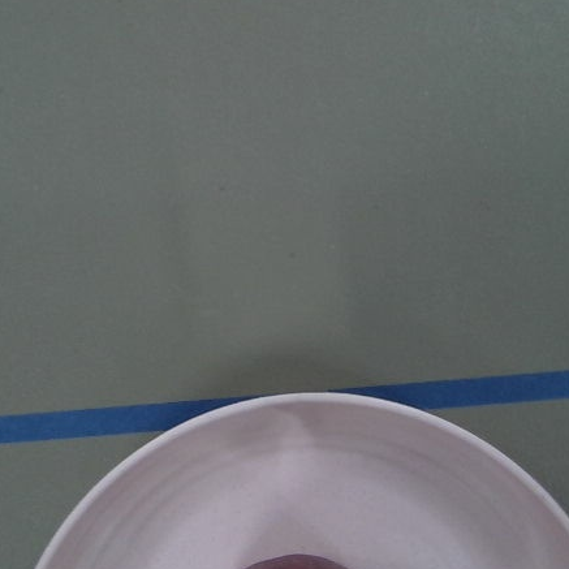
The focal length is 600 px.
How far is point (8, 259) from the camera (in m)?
0.223
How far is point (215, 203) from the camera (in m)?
0.222
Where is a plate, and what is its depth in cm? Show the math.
Location: (367, 483)
Edges: (77, 505), (557, 505)
Apparent span = 557 - 77 = 480 px
Actual span ~ 15.2 cm
Distance from the camera = focal length * actual span / apparent span = 600 * 15.2 / 480 = 19.0 cm
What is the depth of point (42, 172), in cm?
22.4
